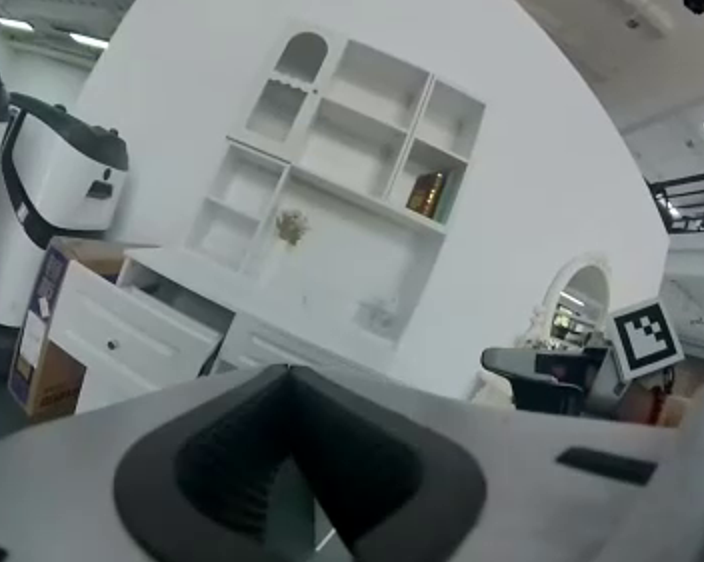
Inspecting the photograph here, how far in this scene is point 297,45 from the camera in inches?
41.43

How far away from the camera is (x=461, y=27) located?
139.4 centimetres

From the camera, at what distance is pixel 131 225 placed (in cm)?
127.6

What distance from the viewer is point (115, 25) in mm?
2117

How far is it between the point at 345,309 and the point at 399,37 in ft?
4.879

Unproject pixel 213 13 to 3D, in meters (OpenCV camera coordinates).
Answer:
(-0.734, -1.512, 1.171)

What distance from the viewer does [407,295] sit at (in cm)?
137.5

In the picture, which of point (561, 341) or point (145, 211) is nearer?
point (145, 211)

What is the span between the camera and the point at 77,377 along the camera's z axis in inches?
35.87

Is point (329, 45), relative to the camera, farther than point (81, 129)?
Yes

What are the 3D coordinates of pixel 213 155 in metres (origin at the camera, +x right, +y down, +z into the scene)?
(-0.676, -0.614, 1.293)

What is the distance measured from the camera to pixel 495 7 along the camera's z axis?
1.418m

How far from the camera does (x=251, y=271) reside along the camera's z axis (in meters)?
1.218

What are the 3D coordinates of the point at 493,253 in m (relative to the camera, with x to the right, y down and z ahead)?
(0.736, -0.127, 1.564)

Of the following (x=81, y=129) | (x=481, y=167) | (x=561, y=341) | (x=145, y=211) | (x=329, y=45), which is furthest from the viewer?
(x=561, y=341)

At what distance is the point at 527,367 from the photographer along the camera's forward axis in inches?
11.67

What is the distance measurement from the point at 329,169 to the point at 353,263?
0.470 m

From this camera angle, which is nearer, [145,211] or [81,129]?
[81,129]

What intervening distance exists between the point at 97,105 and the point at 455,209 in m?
1.999

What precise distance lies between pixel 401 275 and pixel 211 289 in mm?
930

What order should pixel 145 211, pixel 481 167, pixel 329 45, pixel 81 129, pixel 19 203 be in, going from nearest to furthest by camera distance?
pixel 19 203
pixel 81 129
pixel 329 45
pixel 145 211
pixel 481 167

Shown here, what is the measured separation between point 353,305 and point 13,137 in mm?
1593

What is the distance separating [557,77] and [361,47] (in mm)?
1363
